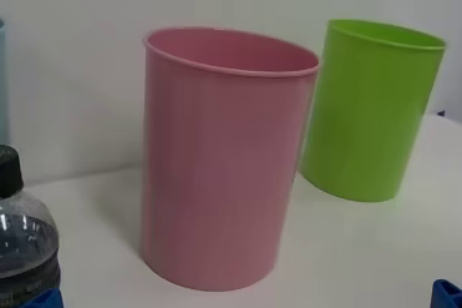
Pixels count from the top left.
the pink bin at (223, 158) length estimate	26.8 cm.
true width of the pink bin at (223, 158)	13.9 cm.
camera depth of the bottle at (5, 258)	28.7 cm.
